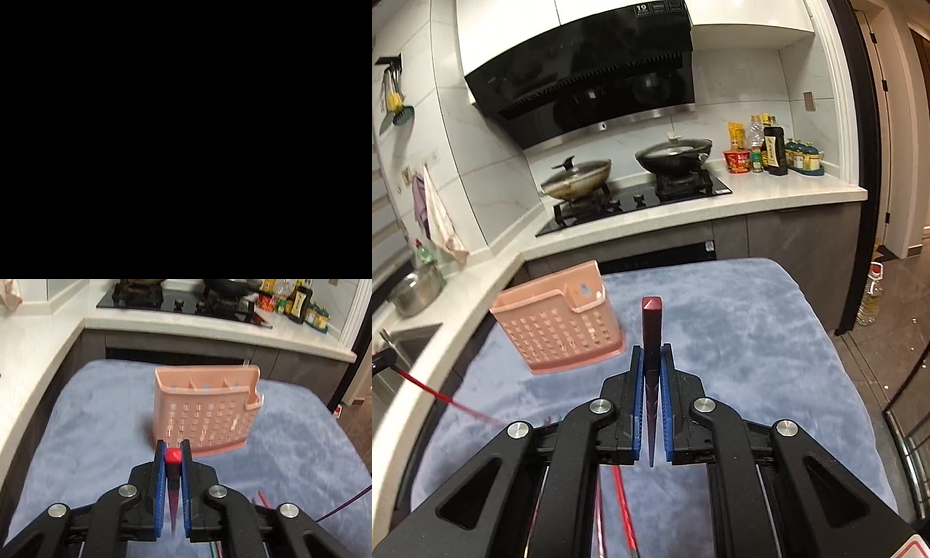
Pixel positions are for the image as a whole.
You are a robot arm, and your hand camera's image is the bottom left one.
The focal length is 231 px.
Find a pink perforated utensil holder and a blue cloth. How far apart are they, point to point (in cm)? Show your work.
Pink perforated utensil holder: pixel (206, 412), depth ≈ 35.0 cm
Blue cloth: pixel (105, 428), depth ≈ 43.1 cm
Gap across the image ≈ 18.7 cm
Depth gap = 43.1 − 35.0 = 8.1 cm
Total distance = √(gap across the image² + depth gap²) = √(18.7² + 8.1²) = 20.4 cm
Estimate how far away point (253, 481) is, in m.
0.36
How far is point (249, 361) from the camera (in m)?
0.94
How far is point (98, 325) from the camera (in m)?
0.78
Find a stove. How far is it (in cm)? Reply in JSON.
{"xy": [180, 302], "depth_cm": 91.3}
